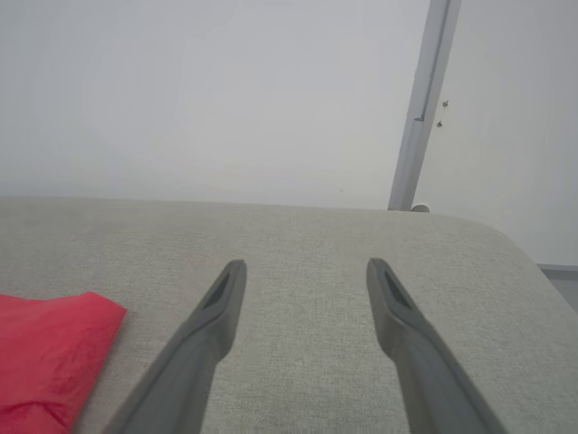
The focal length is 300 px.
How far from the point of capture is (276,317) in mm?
272

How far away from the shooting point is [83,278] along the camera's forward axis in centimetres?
31.0

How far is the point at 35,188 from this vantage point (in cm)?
64.3

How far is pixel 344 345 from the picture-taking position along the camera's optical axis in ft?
0.820

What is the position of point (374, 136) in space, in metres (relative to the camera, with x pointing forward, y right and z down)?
(0.570, 0.167, -0.155)

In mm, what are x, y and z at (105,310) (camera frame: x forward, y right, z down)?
(242, -148, 76)

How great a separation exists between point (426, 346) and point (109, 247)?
1.232ft

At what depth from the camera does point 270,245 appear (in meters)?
0.364

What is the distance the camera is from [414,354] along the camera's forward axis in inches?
2.78

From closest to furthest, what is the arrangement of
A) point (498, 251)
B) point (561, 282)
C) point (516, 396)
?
point (516, 396), point (498, 251), point (561, 282)

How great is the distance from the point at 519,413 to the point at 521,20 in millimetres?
650

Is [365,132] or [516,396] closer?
[516,396]

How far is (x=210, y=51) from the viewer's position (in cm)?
50.9

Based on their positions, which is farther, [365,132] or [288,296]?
[365,132]

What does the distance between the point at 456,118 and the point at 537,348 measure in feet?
1.615

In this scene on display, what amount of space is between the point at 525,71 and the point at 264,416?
2.409ft

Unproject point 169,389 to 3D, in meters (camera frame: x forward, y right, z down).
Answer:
(0.062, -0.025, 0.036)

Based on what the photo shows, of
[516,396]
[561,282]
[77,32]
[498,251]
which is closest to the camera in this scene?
[516,396]

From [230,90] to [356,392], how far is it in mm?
504

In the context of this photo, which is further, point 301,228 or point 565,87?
point 565,87

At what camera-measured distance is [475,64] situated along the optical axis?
0.553m

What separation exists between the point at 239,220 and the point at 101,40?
0.403 metres

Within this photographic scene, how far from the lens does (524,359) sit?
241 millimetres
